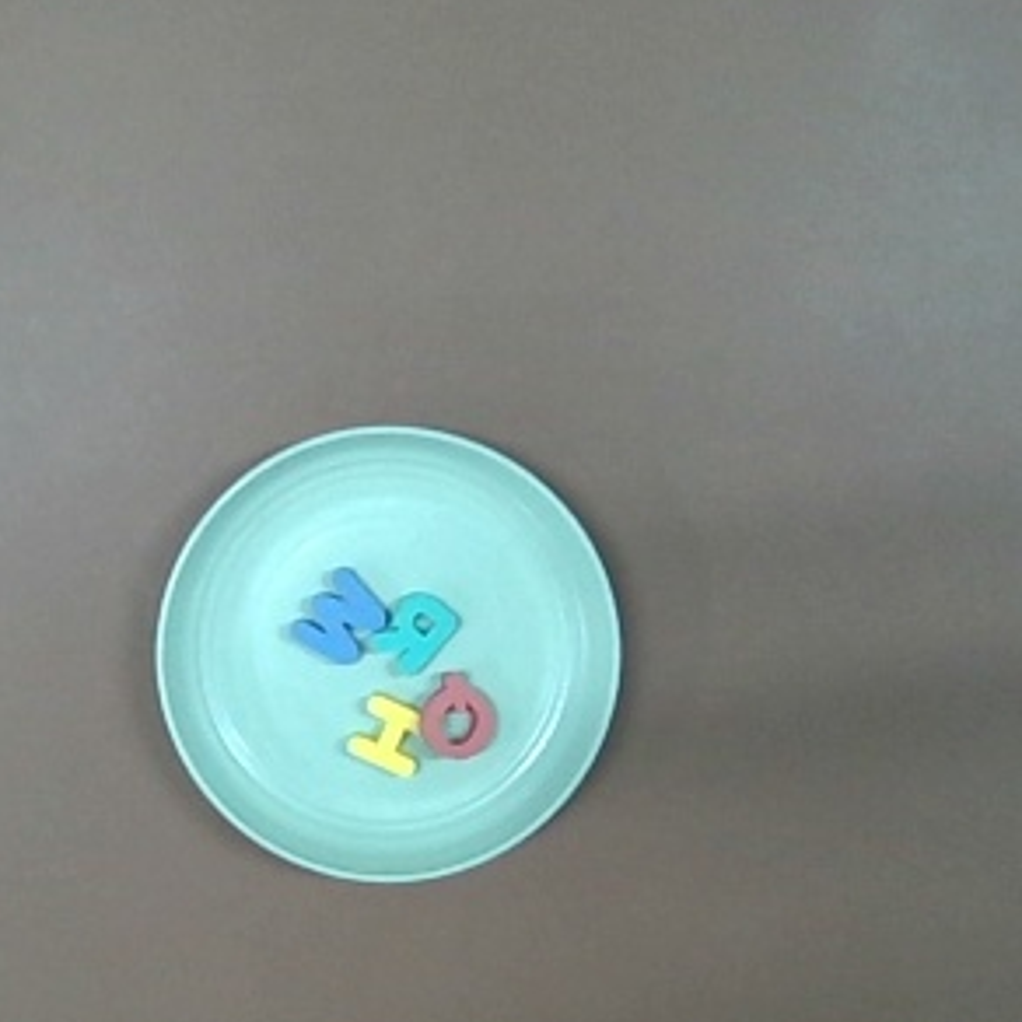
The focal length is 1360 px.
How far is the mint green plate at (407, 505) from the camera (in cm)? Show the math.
True size ≈ 19.9 cm
Edges: (159, 654), (617, 654)
Size in pixels = 617 − 159 = 458 px
Distance = focal length × true size / size in pixels = 1360 × 19.9 / 458 = 59.1 cm
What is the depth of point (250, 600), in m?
0.605
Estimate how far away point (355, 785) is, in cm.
61.5
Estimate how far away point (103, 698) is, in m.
0.619
